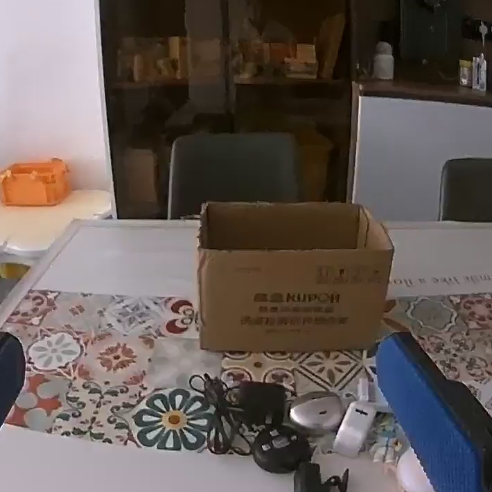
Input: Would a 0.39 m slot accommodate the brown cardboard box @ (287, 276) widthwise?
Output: Yes.
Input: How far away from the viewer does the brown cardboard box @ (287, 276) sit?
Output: Looks like 474 mm.
